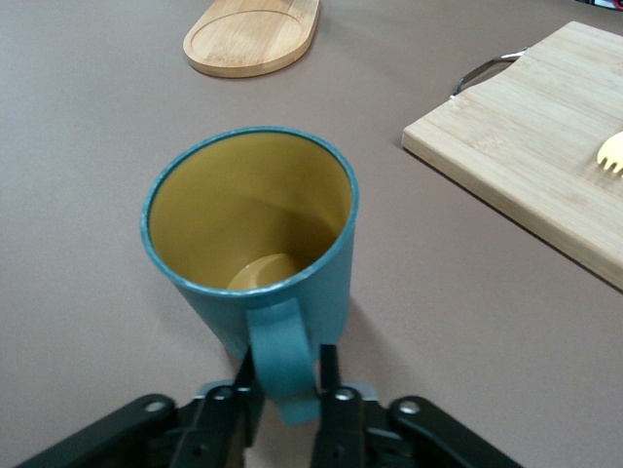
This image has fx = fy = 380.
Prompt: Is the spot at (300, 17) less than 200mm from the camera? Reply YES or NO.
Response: NO

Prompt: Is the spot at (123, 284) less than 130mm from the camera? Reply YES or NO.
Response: NO

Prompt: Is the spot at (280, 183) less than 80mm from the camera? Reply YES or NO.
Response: NO

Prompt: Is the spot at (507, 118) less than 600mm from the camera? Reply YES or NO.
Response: YES

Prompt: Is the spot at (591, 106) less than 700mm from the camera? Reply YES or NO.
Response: YES

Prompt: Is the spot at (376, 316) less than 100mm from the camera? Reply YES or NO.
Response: NO

